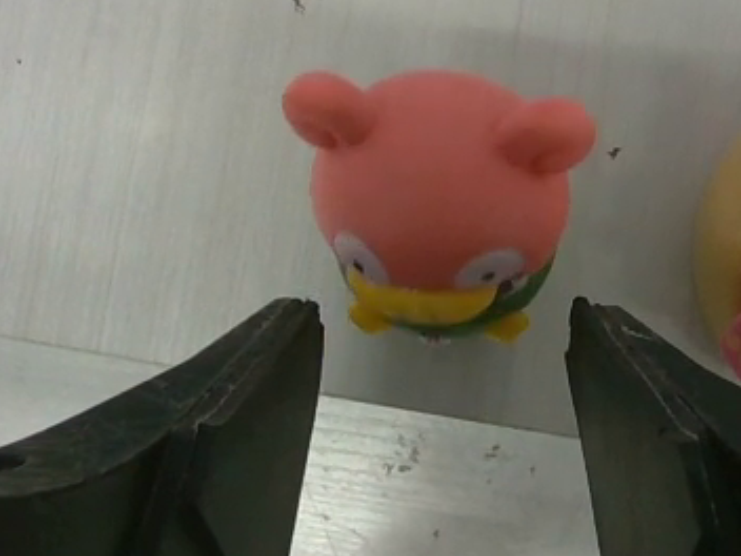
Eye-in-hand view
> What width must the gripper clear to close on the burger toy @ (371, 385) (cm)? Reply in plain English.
I don't see a burger toy.
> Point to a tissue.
I can't spot any tissue.
